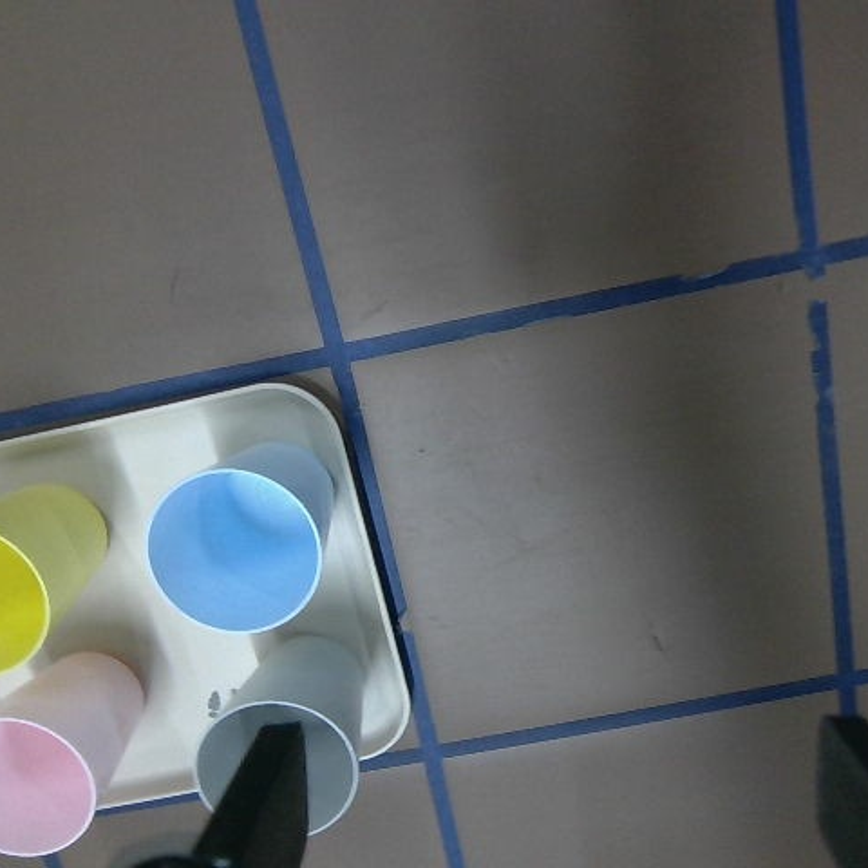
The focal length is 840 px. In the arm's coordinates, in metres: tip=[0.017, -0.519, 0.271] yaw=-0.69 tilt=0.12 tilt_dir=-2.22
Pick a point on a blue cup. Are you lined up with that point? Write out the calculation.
Blue cup: at (239, 532)
Where the gripper would land: (515, 423)
Offset right in the picture ≈ -0.143 m
Offset up in the picture ≈ -0.050 m
Picture right, in the arm's axes = (cos(yaw), sin(yaw)) = (cos(-0.69), sin(-0.69)) = (0.771, -0.637)
Picture up, in the arm's axes = (-sin(yaw), cos(yaw)) = (0.637, 0.771)
Move = offset right × picture right + offset up × picture up = -0.143 × (0.771, -0.637) + (-0.050) × (0.637, 0.771) = (-0.142, 0.053) m
Goal = tip + move = (0.017, -0.519) + (-0.142, 0.053) = (-0.125, -0.466) m
Length of the move = √((-0.142)² + 0.053²) = 0.152 m
Lined up (within 0.02 m)? 0.152 ≥ 0.02, so no
